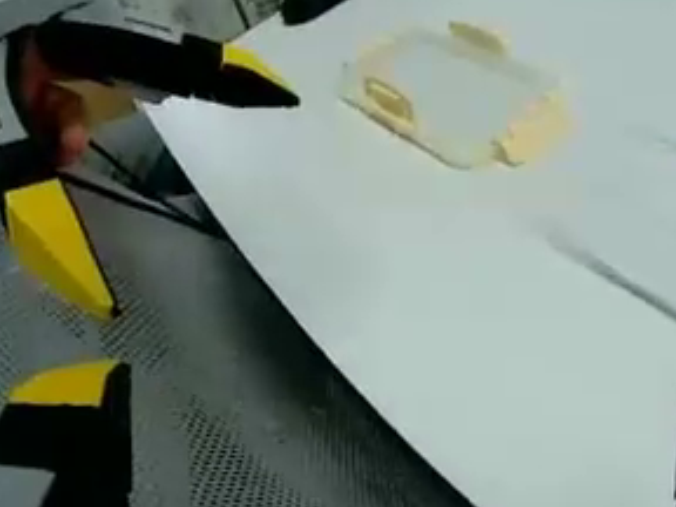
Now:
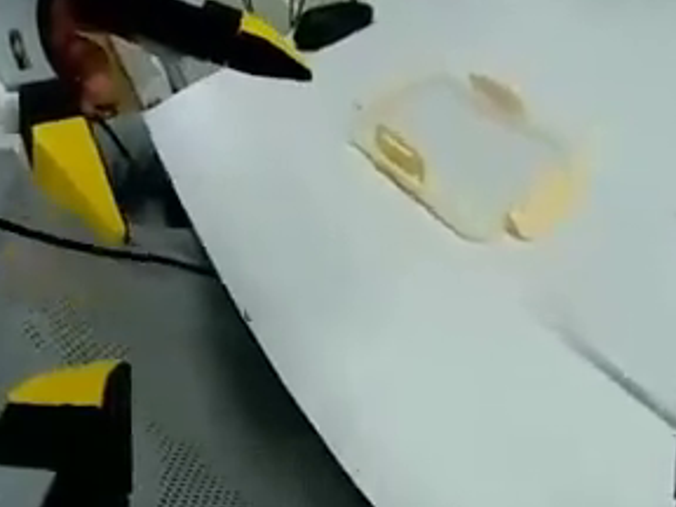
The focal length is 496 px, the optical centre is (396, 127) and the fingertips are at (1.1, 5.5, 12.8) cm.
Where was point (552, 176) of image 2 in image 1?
[537, 108]
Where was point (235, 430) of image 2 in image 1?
[259, 375]
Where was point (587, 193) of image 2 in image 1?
[572, 119]
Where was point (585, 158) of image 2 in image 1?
[569, 90]
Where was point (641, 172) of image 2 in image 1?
[624, 97]
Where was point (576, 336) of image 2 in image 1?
[570, 245]
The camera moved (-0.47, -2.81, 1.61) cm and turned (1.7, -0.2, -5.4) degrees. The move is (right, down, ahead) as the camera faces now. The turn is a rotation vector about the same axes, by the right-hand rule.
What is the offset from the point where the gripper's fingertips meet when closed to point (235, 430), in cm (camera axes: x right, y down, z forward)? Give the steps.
In image 1: (259, 375)
Lens distortion: too large to triangulate
Depth ≈ 21.5 cm
Right of the camera ≈ -8.4 cm
Down from the camera ≈ 15.9 cm
Offset = (right, down, depth) - fingertips = (-8.4, 15.9, 21.5) - (1.1, 5.5, 12.8) = (-9.5, 10.4, 8.7) cm
Between the fingers? no
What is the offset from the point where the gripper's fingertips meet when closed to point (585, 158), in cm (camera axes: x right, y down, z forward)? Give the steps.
In image 1: (569, 90)
Lens distortion: too large to triangulate
Depth ≈ 33.6 cm
Right of the camera ≈ 13.5 cm
Down from the camera ≈ 2.2 cm
Offset = (right, down, depth) - fingertips = (13.5, 2.2, 33.6) - (1.1, 5.5, 12.8) = (12.4, -3.3, 20.8) cm
Between the fingers? no
